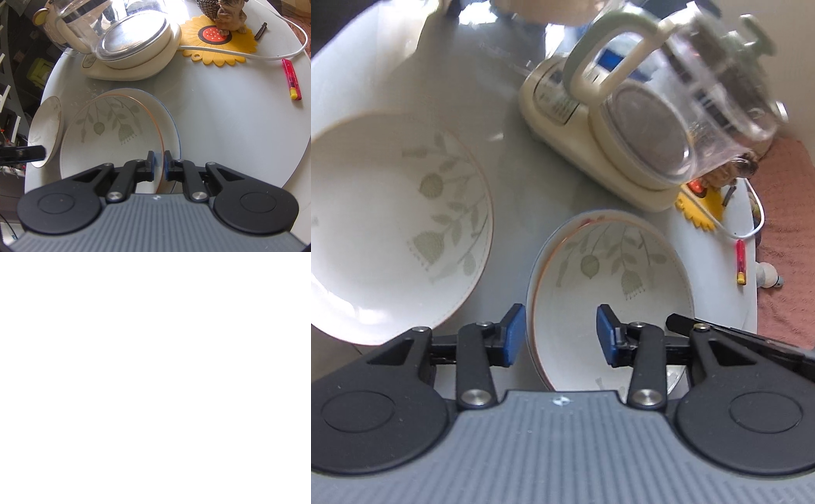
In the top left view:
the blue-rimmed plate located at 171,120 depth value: 6.3 inches
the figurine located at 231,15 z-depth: 7.3 inches
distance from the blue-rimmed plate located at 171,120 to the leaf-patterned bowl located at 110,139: 3.6 inches
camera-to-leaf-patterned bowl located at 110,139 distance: 7.6 inches
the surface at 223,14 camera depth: 7.5 inches
